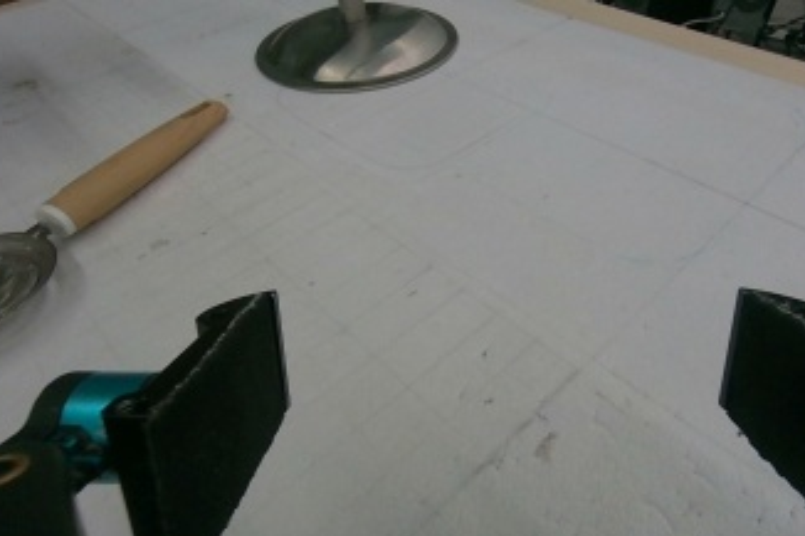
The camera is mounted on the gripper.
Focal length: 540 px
Operator: Is the width of the handle located at (87, 198) above 1 cm? Return a boolean.
Robot: true
Operator: Work out how far the handle located at (87, 198) is from the camera's viewpoint. A rough figure will do.
Robot: In this image, the depth of the handle located at (87, 198) is roughly 26 cm.
